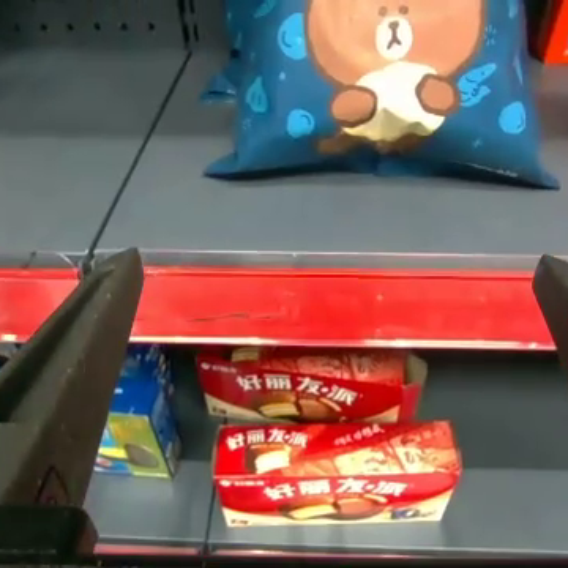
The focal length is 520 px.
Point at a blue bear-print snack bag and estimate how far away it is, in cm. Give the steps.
Pixel: (387, 89)
Endpoints: (236, 85), (533, 94)
Size in the image = √((533 − 236)² + (94 − 85)²) = 297 px
Actual size ≈ 15.9 cm
Depth = focal length × actual size ÷ size in the image = 520 × 15.9 ÷ 297 = 27.8 cm
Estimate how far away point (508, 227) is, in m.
0.273
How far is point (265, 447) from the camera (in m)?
0.533
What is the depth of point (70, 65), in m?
0.451
